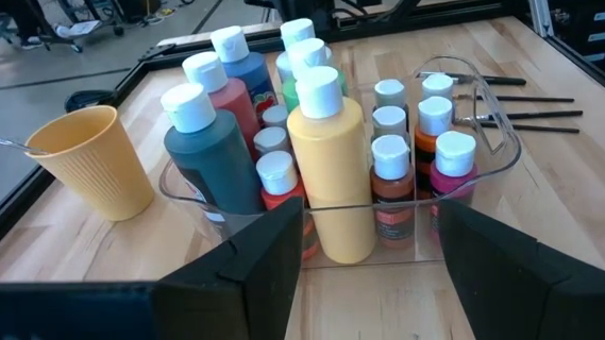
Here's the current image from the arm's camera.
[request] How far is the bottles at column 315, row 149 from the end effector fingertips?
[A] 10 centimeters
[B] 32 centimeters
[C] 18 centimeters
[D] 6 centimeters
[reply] [A]
